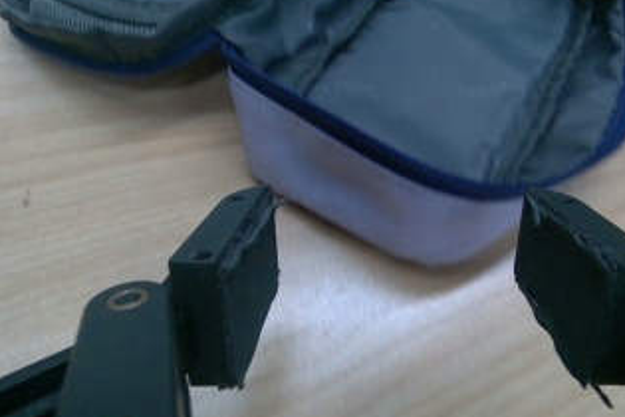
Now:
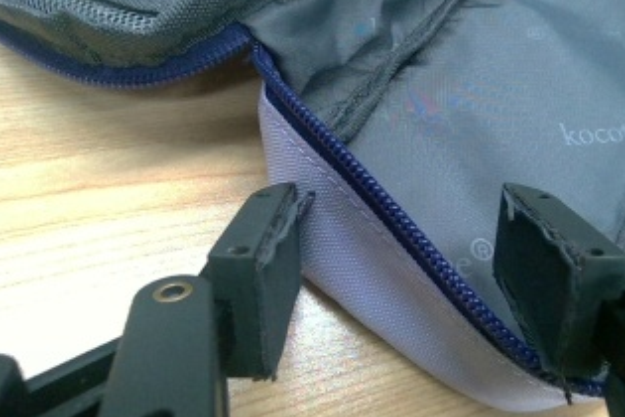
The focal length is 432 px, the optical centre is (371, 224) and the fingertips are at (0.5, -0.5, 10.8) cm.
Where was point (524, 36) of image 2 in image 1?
[428, 28]
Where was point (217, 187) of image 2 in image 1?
[202, 141]
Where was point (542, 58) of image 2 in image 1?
[442, 42]
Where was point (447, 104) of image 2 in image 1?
[372, 78]
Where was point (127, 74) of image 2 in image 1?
[138, 67]
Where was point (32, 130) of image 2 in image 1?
[65, 109]
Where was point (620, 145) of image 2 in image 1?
[502, 96]
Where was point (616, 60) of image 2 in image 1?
[497, 39]
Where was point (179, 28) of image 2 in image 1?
[172, 34]
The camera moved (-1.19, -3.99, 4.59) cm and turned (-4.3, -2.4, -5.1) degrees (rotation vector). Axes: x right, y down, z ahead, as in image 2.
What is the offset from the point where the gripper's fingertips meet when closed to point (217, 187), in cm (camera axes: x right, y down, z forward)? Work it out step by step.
Match in image 1: (202, 141)
Lens distortion: small
With the camera's turn undone = (202, 141) rotated by (4.3, 2.4, 5.1) degrees = (229, 94)
Shift in y = 94 - 187 = -93 px
Pixels from centre = 94 - 224 = -130 px
Depth = (focal length · move down - pixels from centre · move ahead) / shift = (432 · (-3.99) - (-130) · 4.59) / (-93) = (-1723.68 - (-596.7)) / (-93) = -1126.98 / (-93) = 12.1 cm
Right of the camera = (x - centre x) · depth / focal length = (217 - 371) · 12.1 / 432 = -4.3 cm
Down from the camera = (y - centre y) · depth / focal length = (187 - 224) · 12.1 / 432 = -1.0 cm
From the fingertips = (right, down, depth) - fingertips = (-4.3, -1.0, 12.1) - (0.5, -0.5, 10.8) = (-4.8, -0.5, 1.3) cm
Would the fingertips close on that exact spot? maybe
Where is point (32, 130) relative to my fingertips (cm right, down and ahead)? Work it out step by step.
Match in image 1: (65, 109)
Lens distortion: small
With the camera's turn undone = (65, 109) rotated by (4.3, 2.4, 5.1) degrees = (97, 51)
Shift in y = 51 - 130 = -79 px
Pixels from centre = 51 - 224 = -173 px
Depth = (focal length · move down - pixels from centre · move ahead) / shift = (432 · (-3.99) - (-173) · 4.59) / (-79) = (-1723.68 - (-794.07)) / (-79) = -929.61 / (-79) = 11.8 cm
Right of the camera = (x - centre x) · depth / focal length = (32 - 371) · 11.8 / 432 = -9.3 cm
Down from the camera = (y - centre y) · depth / focal length = (130 - 224) · 11.8 / 432 = -2.6 cm
From the fingertips = (right, down, depth) - fingertips = (-9.3, -2.6, 11.8) - (0.5, -0.5, 10.8) = (-9.8, -2.1, 1.0) cm
Would the fingertips close on that exact spot? no
